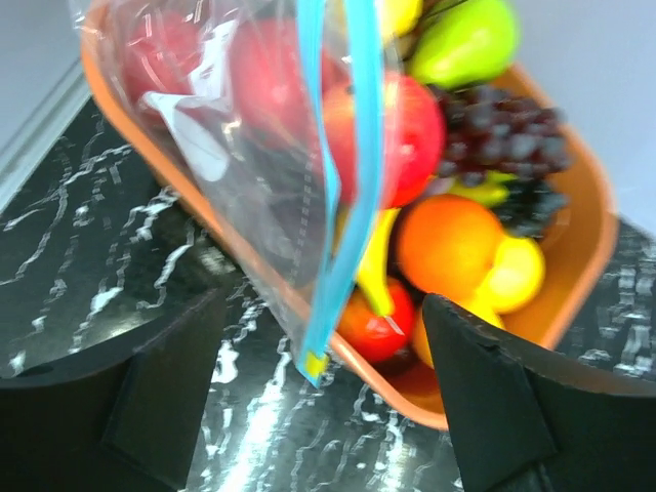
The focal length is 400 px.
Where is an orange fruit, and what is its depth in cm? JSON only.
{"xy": [449, 236], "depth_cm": 27.3}
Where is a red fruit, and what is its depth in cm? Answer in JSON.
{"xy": [370, 333], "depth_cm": 29.1}
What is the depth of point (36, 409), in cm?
5.4
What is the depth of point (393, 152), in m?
0.21
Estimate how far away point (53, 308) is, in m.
0.35
